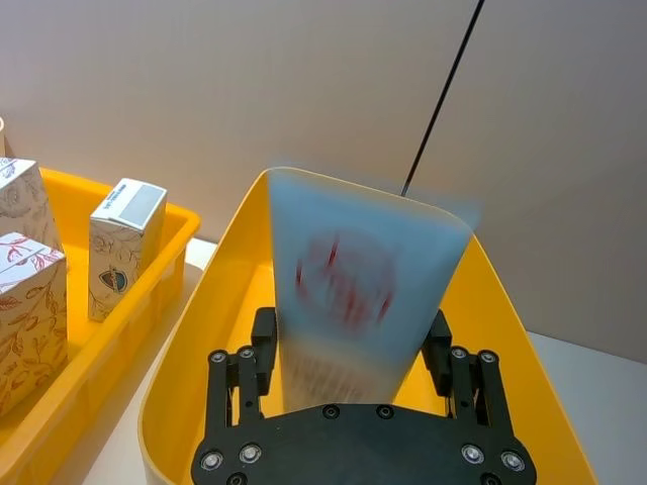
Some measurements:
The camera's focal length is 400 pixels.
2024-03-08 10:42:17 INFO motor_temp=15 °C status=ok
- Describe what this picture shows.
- A black gripper holds a blurry light-blue item over a yellow bin, with patterned boxes in another bin on the left.
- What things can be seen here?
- Yellow bins, patterned boxes, a black gripper, a light-blue item
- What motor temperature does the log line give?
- 15 °C
- Which of these is closer to the viewer: the point near x=356, y=267 or the spot at x=416, y=161?
- The point near x=356, y=267
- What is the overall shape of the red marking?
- Roughly round
